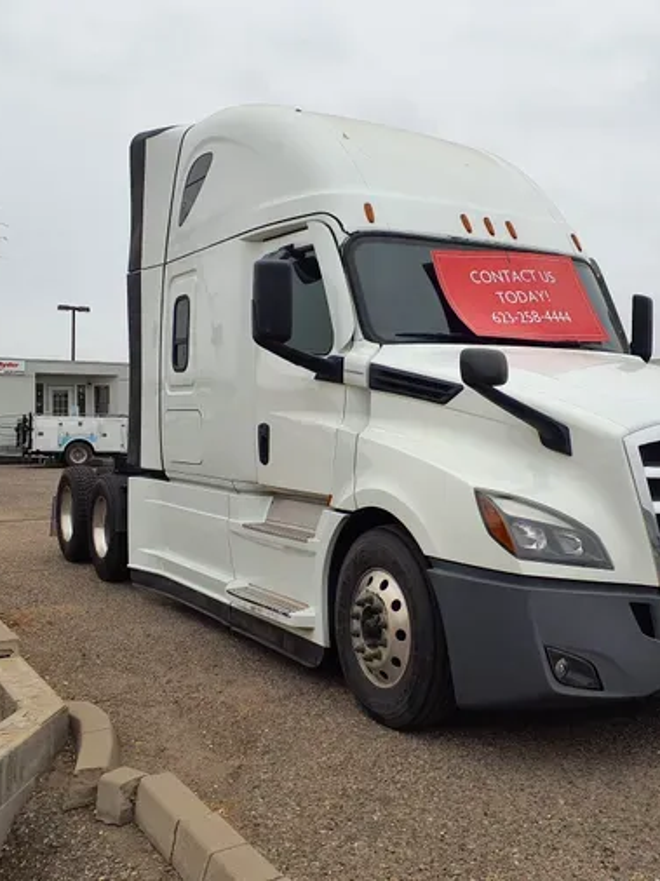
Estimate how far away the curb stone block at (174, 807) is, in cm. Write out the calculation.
Edges: (150, 774), (169, 860)
True size ≈ 31.7 cm
Size in pixels = √((169 − 150)² + (860 − 774)²) = 88 px
Focal length ≈ 1000 px
Depth = focal length × true size ÷ size in pixels = 1000 × 31.7 ÷ 88 = 360.2 cm
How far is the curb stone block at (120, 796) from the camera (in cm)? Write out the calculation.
Edges: (125, 766), (108, 824)
True size ≈ 23.2 cm
Size in pixels = √((125 − 108)² + (824 − 766)²) = 60 px
Depth = focal length × true size ÷ size in pixels = 1000 × 23.2 ÷ 60 = 386.7 cm
